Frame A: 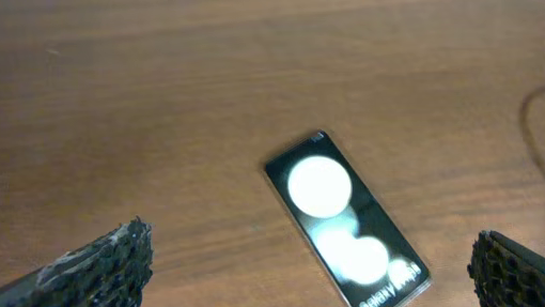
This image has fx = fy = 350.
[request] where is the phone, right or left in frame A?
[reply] right
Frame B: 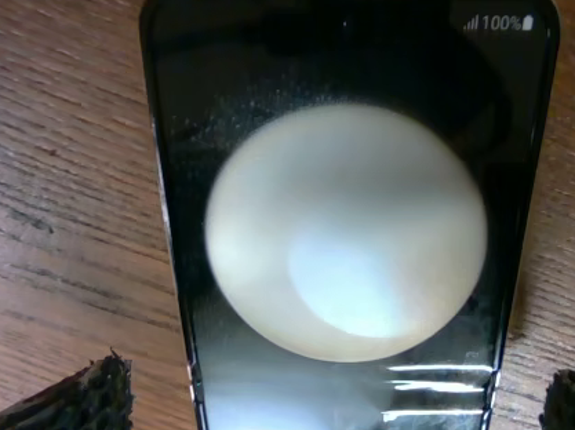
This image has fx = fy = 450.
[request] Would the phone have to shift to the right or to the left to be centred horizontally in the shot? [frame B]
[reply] left
